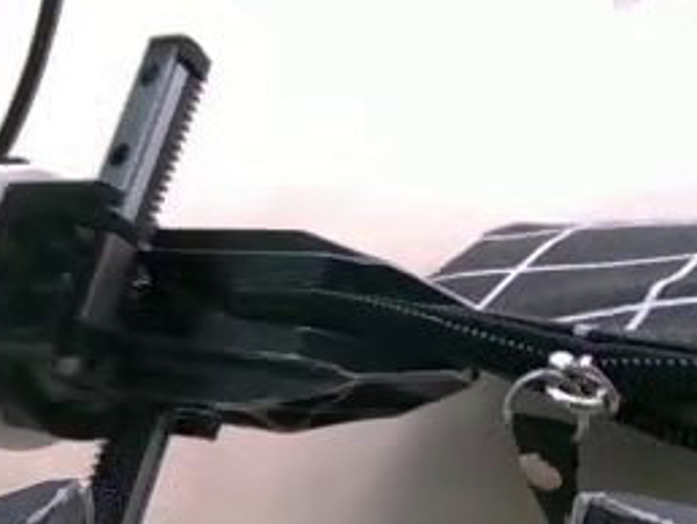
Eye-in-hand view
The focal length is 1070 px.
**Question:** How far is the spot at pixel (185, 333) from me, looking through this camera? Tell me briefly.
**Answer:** Close to 20.5 centimetres.

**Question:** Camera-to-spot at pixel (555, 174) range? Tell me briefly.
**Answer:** It's 31.4 centimetres away.

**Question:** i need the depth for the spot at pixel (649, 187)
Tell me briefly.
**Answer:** It's roughly 29.2 centimetres from the lens.

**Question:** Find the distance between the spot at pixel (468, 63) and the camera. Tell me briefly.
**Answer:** I'd estimate 37.8 centimetres.

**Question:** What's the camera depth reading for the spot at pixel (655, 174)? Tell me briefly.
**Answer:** Estimated at 29.6 centimetres.

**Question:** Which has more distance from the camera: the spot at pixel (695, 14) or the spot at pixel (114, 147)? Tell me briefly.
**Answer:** The spot at pixel (695, 14) is further away.

